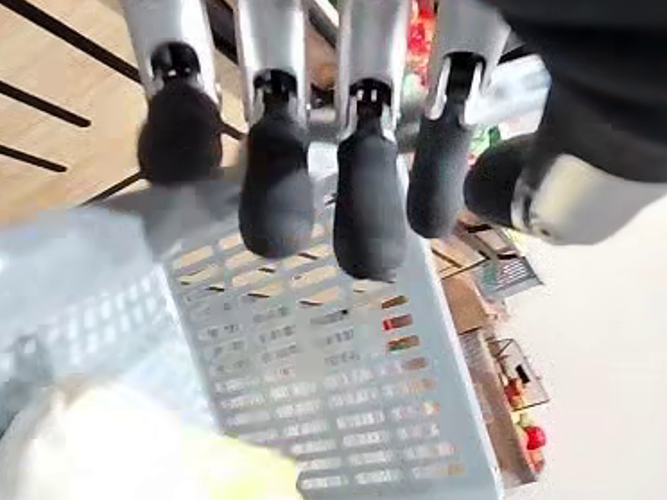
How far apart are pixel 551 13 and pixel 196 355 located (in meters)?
0.337

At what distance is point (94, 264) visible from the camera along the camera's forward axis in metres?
0.130

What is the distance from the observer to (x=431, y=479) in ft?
1.167

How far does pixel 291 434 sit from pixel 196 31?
11.69 inches

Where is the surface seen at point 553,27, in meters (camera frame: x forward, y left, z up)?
(0.074, -0.031, 0.031)

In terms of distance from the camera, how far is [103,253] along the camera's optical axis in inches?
5.18

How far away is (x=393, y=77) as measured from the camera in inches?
5.42

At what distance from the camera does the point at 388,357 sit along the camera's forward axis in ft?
1.148

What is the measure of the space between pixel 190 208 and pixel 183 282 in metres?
0.192

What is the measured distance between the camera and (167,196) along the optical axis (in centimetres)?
14.9

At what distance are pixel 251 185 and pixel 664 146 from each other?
8.7cm

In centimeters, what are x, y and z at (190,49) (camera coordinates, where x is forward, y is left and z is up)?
(12.8, 3.4, 4.8)

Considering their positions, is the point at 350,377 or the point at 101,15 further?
the point at 101,15

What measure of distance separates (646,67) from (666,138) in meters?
0.016

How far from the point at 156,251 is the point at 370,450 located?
0.260 m

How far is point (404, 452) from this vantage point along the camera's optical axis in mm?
357

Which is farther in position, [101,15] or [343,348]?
[101,15]

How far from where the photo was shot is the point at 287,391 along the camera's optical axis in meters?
0.363

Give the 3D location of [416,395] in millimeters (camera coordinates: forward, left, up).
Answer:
(351, -53, -93)

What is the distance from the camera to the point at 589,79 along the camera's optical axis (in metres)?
0.080
